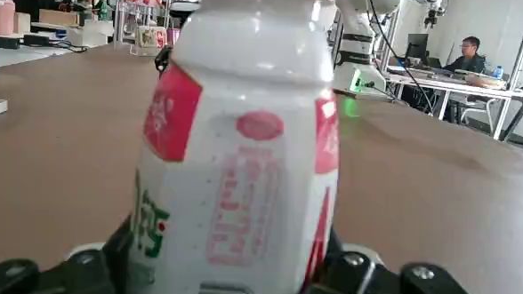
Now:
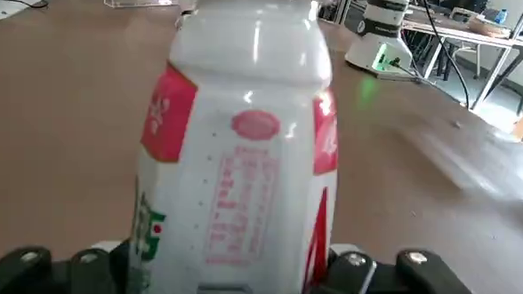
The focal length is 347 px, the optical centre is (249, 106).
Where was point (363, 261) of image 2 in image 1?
on the gripper
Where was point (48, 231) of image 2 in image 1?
[84, 124]
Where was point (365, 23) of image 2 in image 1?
[341, 55]
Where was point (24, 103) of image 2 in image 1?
[69, 85]
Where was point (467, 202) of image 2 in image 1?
[400, 146]
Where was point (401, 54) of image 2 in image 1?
[375, 78]
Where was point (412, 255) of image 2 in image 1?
on the gripper
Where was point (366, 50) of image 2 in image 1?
[343, 76]
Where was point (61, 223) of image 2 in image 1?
[93, 123]
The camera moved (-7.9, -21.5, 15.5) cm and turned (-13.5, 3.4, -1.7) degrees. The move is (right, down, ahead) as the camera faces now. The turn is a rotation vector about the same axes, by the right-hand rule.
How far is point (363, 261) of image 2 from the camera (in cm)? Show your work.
Same point in image 1: it moves with the camera, so can't triangulate
Depth by eye ≈ 10.4 cm
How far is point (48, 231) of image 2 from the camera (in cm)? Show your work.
Same point in image 1: (84, 124)
Lens distortion: small
With the camera's turn undone = (84, 124) rotated by (13.5, -3.4, 1.7) degrees = (55, 35)
Disparity in y = 35 − 231 = -196 px
Pixels from centre = 35 − 106 = -71 px
Depth = (focal length × move down − pixels from centre × move ahead) ÷ disparity = (347 × (-21.5) − (-71) × 15.5) ÷ (-196) = (-7460.5 − (-1100.5)) ÷ (-196) = -6360 ÷ (-196) = 32.4 cm
